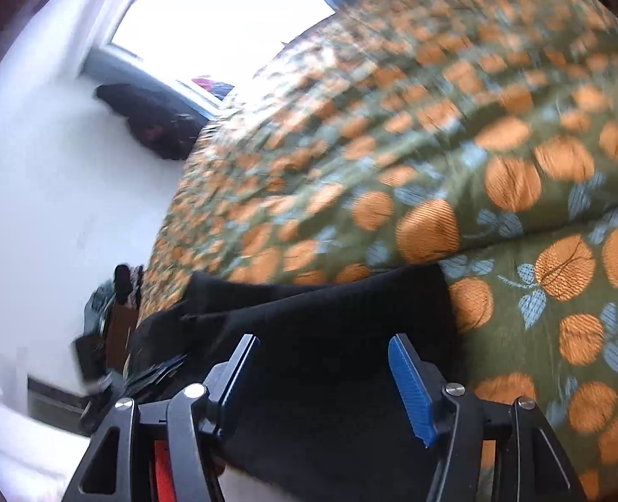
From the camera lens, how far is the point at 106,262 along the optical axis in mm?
1650

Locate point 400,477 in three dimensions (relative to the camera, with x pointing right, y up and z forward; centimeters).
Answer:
(5.0, -12.5, 9.6)

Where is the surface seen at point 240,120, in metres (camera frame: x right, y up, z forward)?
(-0.251, 0.473, 0.830)

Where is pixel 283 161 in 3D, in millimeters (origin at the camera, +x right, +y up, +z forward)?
(-41, 145, 399)

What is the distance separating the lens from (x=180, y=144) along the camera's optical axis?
2.250 meters

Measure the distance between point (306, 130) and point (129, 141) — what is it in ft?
8.639

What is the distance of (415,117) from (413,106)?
0.077 feet

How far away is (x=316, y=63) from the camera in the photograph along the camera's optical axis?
0.604 m

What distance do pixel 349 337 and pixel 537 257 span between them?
134 mm

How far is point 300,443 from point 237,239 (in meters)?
0.294

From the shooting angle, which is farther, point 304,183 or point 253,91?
point 253,91

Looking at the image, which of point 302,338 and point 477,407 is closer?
point 477,407

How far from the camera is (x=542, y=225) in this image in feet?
0.356

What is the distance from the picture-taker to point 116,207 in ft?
5.995

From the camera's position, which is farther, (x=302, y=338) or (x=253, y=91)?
(x=253, y=91)

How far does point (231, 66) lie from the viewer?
8.386 ft

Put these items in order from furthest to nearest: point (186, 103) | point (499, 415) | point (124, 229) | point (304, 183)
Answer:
point (186, 103), point (124, 229), point (304, 183), point (499, 415)

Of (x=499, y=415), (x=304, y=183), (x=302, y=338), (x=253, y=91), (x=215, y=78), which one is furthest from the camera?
(x=215, y=78)

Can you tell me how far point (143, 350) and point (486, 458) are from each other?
51.7 centimetres

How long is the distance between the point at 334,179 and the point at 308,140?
0.132 meters

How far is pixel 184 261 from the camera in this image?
0.552 m

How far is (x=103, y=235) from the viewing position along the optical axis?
1676 millimetres

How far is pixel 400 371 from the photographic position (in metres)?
0.093
